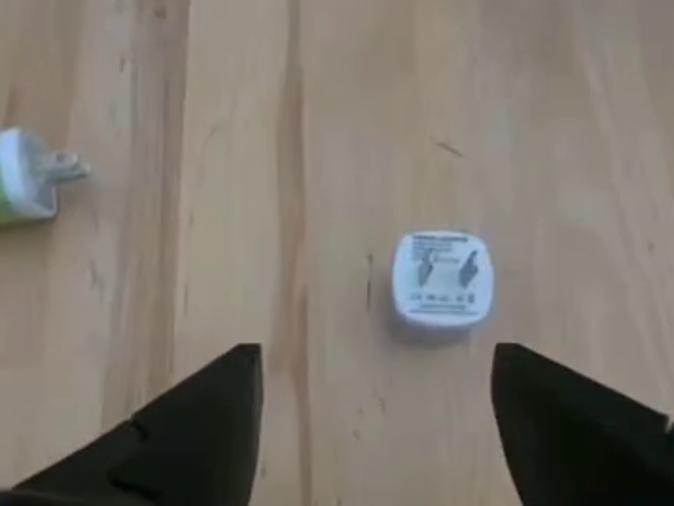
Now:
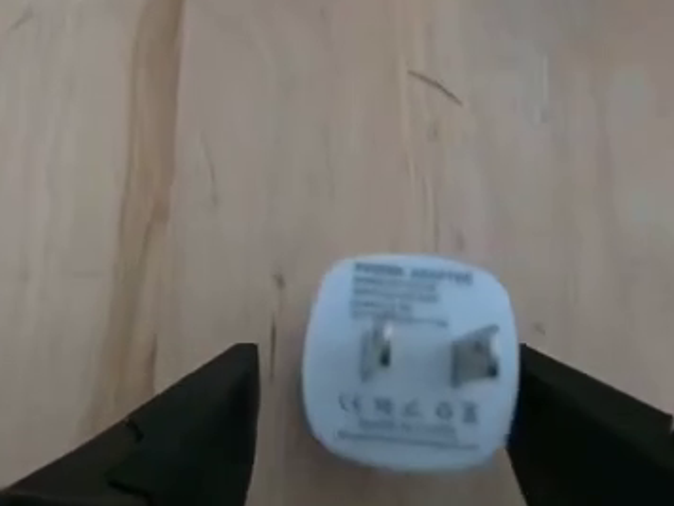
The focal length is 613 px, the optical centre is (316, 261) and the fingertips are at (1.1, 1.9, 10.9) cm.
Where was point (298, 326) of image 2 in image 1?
[384, 272]
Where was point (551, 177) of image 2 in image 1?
[515, 192]
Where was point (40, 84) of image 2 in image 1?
[228, 165]
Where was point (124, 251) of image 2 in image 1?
[284, 248]
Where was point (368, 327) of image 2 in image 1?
[420, 263]
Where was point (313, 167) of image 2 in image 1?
[382, 196]
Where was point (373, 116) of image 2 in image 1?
[414, 167]
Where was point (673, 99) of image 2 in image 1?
[584, 144]
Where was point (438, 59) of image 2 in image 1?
[448, 131]
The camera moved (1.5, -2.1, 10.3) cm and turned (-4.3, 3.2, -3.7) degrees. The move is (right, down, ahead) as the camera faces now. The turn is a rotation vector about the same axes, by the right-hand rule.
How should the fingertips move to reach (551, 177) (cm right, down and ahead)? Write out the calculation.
Match in image 1: (515, 192)
Lens distortion: small
Corrected for the turn = (515, 192) rotated by (4.3, -3.2, 3.7) degrees = (485, 158)
Parallax in x = 485 - 551 = -66 px
Pixels from centre = 485 - 316 = 169 px
Depth = (focal length × move right - pixels from centre × move ahead) / parallax = (613 × 1.5 - 169 × 10.3) / (-66) = (919.5 - 1740.7) / (-66) = -821.2 / (-66) = 12.4 cm
Right of the camera = (x - centre x) × depth / focal length = (551 - 316) × 12.4 / 613 = 4.8 cm
Down from the camera = (y - centre y) × depth / focal length = (177 - 261) × 12.4 / 613 = -1.7 cm
From the fingertips = (right, down, depth) - fingertips = (4.8, -1.7, 12.4) - (1.1, 1.9, 10.9) = (3.7, -3.6, 1.5) cm
Would the fingertips close on that exact spot? no
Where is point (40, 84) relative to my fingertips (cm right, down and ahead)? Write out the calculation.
Match in image 1: (228, 165)
Lens distortion: small
Corrected for the turn = (228, 165) rotated by (4.3, -3.2, 3.7) degrees = (199, 109)
Parallax in x = 199 - 40 = 159 px
Pixels from centre = 199 - 316 = -117 px
Depth = (focal length × move right - pixels from centre × move ahead) / parallax = (613 × 1.5 - (-117) × 10.3) / 159 = (919.5 - (-1205.1)) / 159 = 2124.6 / 159 = 13.4 cm
Right of the camera = (x - centre x) × depth / focal length = (40 - 316) × 13.4 / 613 = -6.0 cm
Down from the camera = (y - centre y) × depth / focal length = (84 - 261) × 13.4 / 613 = -3.9 cm
From the fingertips = (right, down, depth) - fingertips = (-6.0, -3.9, 13.4) - (1.1, 1.9, 10.9) = (-7.1, -5.8, 2.5) cm
Would the fingertips close on that exact spot? no
